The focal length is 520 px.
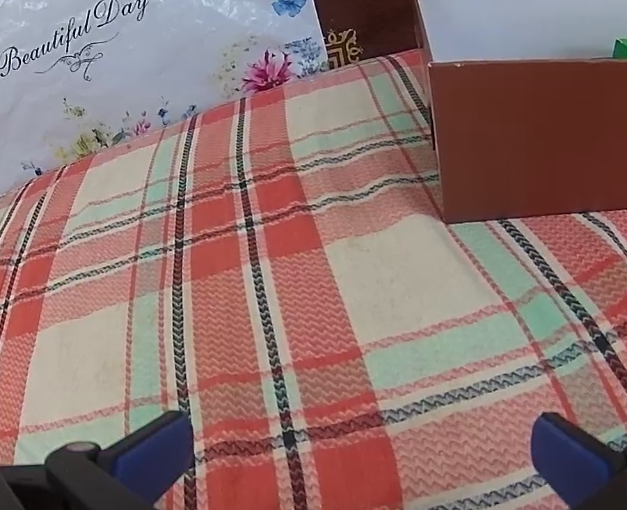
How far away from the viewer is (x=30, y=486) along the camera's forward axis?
0.275 ft

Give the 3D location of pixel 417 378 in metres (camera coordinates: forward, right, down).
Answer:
(0.222, 0.046, 0.054)

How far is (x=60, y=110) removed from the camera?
0.478 meters

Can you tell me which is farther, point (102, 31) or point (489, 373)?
point (102, 31)

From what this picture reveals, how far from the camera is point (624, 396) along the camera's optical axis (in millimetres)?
187

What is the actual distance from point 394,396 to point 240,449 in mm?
71

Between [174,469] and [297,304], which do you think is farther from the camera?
[297,304]

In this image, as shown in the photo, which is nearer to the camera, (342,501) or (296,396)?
(342,501)

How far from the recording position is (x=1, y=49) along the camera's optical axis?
42.3 centimetres

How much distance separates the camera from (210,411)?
0.754 feet

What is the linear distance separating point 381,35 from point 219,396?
0.407 metres

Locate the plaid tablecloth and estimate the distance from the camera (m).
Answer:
[303, 279], 0.285 m

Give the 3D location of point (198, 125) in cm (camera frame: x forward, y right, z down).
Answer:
(46.5, -10.7, -12.0)

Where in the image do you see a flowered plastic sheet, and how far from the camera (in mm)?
(81, 55), 449 mm

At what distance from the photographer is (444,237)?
0.287 meters

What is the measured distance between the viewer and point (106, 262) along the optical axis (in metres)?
0.342

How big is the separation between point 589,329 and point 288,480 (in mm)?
153

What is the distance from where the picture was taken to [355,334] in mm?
248

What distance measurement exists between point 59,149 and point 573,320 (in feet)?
1.661
